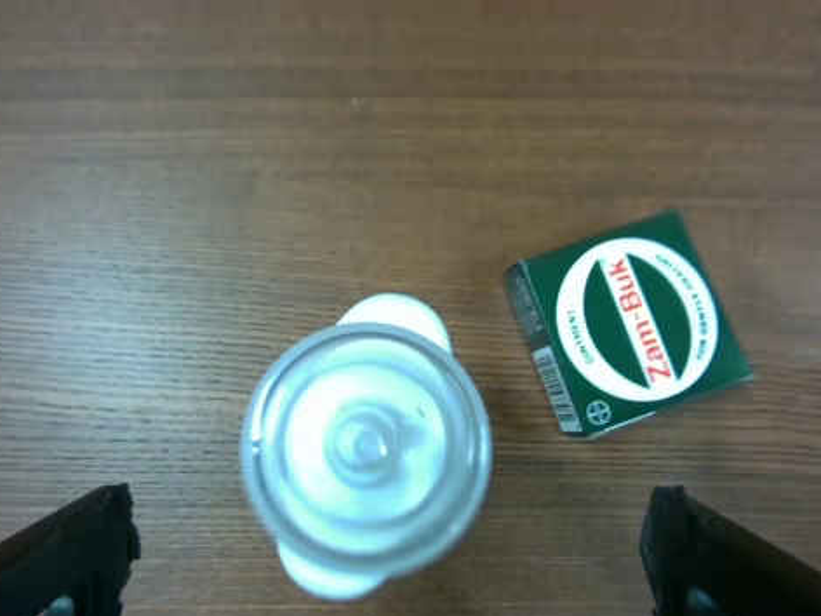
Please check if the fingers are aligned to the green box at x=632, y=341 within 3 cm. True or false?

False.

Is the gripper's aim off the container at x=343, y=512 by no more than 2 cm? True or false?

True.

How far should I advance the hand so its fingertips are level with the green box at x=632, y=341 (centimetres)? A rough figure will do.

9 cm.

